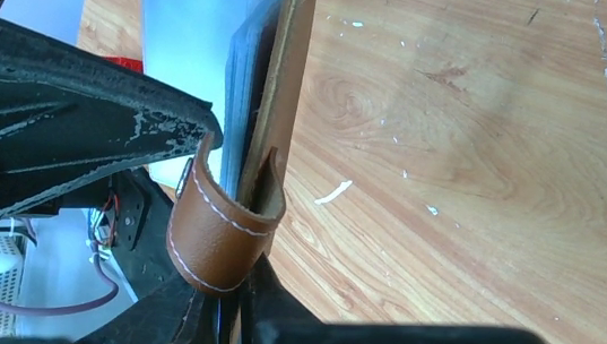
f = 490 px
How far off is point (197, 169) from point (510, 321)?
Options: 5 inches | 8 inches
8 inches
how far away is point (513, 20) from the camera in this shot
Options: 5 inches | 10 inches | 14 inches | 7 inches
10 inches
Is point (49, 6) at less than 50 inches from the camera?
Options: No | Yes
Yes
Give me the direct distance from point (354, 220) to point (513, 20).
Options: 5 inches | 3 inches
5 inches
